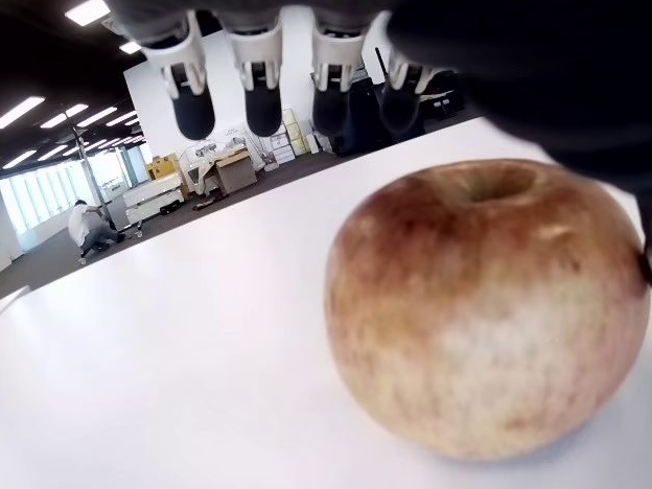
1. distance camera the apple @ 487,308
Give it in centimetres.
6.9
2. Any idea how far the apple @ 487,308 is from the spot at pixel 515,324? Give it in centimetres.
0.6
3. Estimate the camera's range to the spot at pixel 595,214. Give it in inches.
2.8
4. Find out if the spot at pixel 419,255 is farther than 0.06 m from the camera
Yes
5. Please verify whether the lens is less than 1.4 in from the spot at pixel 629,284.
No
